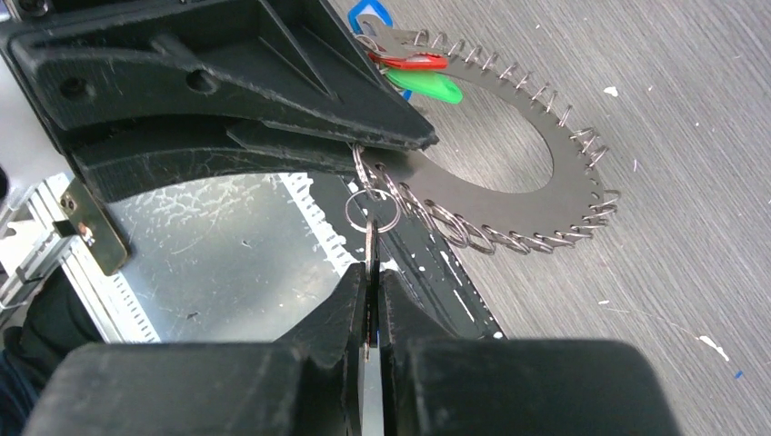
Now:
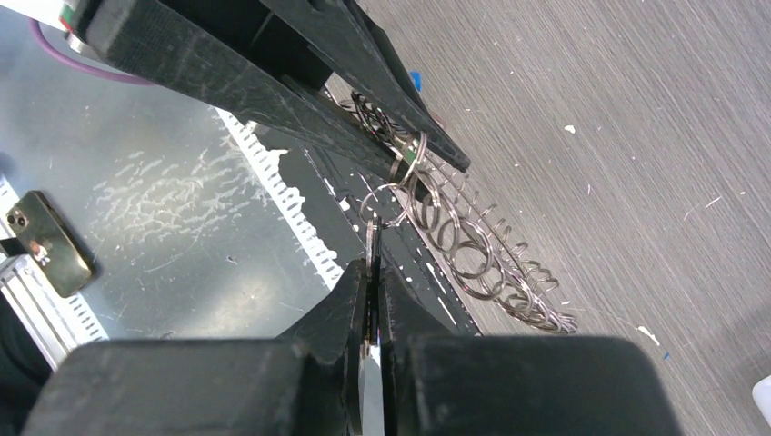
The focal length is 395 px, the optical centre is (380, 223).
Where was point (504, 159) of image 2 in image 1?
[528, 131]
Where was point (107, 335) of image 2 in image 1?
[144, 313]
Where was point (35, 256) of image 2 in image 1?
[83, 237]
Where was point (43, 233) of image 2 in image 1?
[88, 216]
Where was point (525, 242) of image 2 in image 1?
[554, 230]
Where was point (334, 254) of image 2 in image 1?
[343, 240]
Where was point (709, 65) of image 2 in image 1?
out of view
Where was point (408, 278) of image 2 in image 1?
[421, 267]
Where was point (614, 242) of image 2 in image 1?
[667, 230]
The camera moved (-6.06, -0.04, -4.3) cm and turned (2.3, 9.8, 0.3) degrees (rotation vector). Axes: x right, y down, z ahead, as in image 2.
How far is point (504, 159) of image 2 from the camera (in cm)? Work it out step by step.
Same point in image 1: (528, 131)
Lens distortion: small
Without the rotation = (528, 131) rotated by (-2.3, -9.8, -0.3) degrees = (454, 151)
Shift in x = 454 - 504 = -50 px
Pixels from centre = 454 - 380 = 74 px
Depth = (focal length * move right - pixels from centre * move ahead) / shift = (395 * (-6.06) - 74 * (-4.3)) / (-50) = (-2393.7 - (-318.2)) / (-50) = -2075.5 / (-50) = 41.5 cm
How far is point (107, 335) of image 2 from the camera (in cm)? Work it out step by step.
Same point in image 1: (144, 313)
Lens distortion: small
Without the rotation = (144, 313) rotated by (-2.3, -9.8, -0.3) degrees = (38, 345)
Shift in x = 38 - 107 = -69 px
Pixels from centre = 38 - 380 = -342 px
Depth = (focal length * move right - pixels from centre * move ahead) / shift = (395 * (-6.06) - (-342) * (-4.3)) / (-69) = (-2393.7 - 1470.6) / (-69) = -3864.3 / (-69) = 56.0 cm
